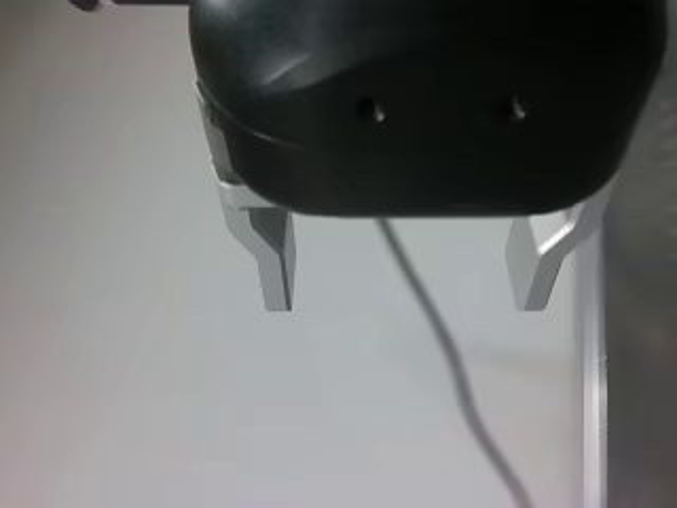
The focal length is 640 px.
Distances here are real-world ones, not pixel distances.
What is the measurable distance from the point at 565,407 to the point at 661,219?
0.512 ft

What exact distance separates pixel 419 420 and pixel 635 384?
12.9 cm

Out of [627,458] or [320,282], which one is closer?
[627,458]

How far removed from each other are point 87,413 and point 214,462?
10.2 cm

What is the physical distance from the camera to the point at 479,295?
1.401 ft

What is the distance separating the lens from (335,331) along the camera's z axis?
0.427 metres

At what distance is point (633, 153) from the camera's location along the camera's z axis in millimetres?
471

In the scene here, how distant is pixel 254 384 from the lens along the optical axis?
0.413 metres

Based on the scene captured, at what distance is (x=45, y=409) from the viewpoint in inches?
17.05

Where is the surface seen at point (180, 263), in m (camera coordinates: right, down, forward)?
(-0.118, 0.007, 0.483)

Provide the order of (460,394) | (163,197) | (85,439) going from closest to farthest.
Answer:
(460,394) → (85,439) → (163,197)

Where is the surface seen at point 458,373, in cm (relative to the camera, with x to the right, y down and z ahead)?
(7.5, 7.5, 39.7)

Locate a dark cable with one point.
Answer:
[458, 367]

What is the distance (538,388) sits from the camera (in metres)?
0.383

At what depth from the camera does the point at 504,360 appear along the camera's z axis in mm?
397

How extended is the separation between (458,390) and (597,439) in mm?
83

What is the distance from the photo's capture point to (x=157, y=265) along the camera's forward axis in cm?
48.7

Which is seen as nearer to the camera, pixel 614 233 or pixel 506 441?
pixel 506 441
